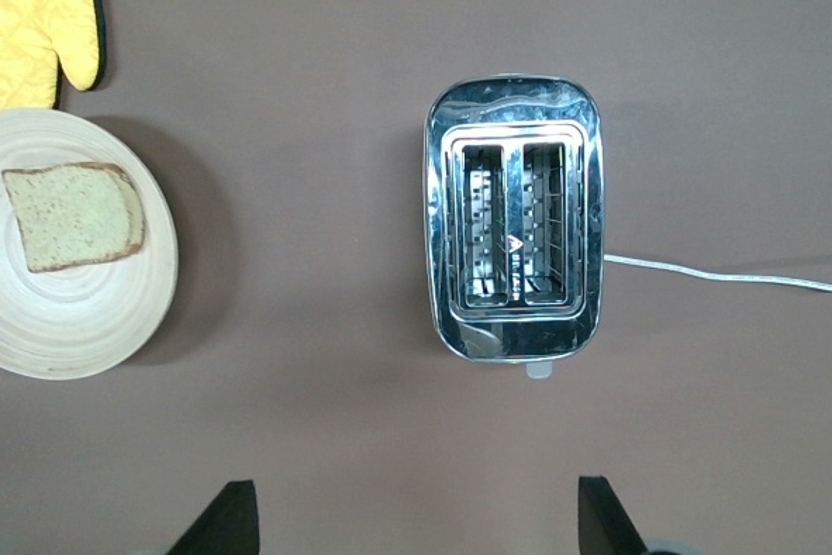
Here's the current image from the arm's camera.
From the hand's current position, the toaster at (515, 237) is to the right.
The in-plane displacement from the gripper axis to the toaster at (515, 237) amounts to 6.9 cm right and 6.8 cm up.
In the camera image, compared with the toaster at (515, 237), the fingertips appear lower.
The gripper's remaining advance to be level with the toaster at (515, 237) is 32.9 cm.
